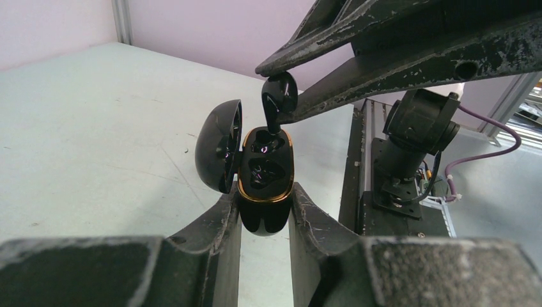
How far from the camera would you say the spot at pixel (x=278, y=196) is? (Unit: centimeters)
10.7 centimeters.

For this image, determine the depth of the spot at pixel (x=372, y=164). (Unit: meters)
0.475 meters.

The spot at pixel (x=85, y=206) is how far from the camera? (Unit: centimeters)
32.5 centimeters.

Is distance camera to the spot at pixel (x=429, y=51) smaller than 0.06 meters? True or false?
False.

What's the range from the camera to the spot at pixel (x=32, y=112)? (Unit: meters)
0.455 meters.

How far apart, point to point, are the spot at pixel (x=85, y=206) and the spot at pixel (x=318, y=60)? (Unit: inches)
23.5 inches.

